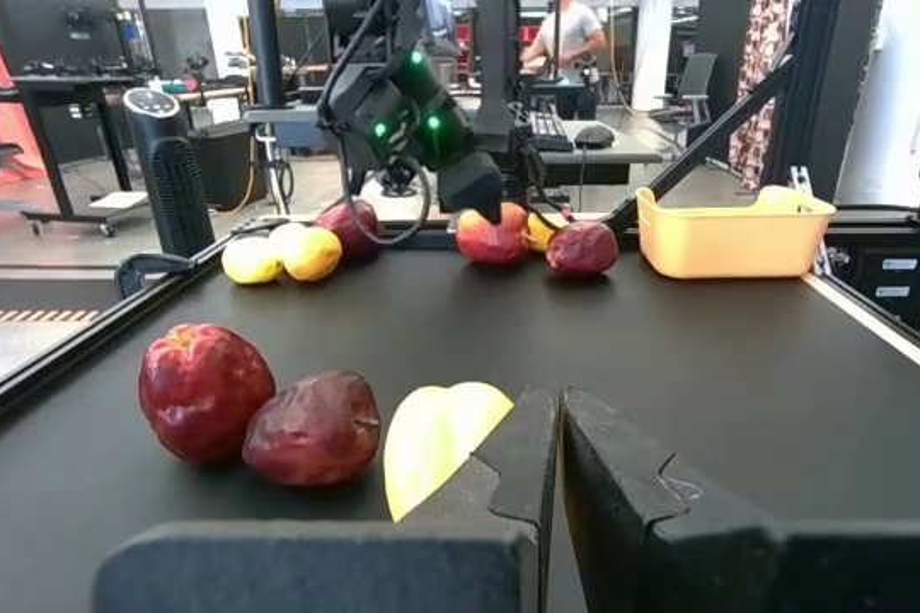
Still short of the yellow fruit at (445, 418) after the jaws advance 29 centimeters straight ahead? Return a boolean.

false

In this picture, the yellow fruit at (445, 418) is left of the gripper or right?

I'd say left.

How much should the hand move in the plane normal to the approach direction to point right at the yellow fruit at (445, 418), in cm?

Shift 4.1 centimeters left and 8.8 centimeters down.

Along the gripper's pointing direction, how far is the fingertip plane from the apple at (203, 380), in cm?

Still 19.1 centimeters.

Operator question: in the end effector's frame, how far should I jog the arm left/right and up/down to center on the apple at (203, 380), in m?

Move the gripper 0.187 meters left and 0.092 meters down.

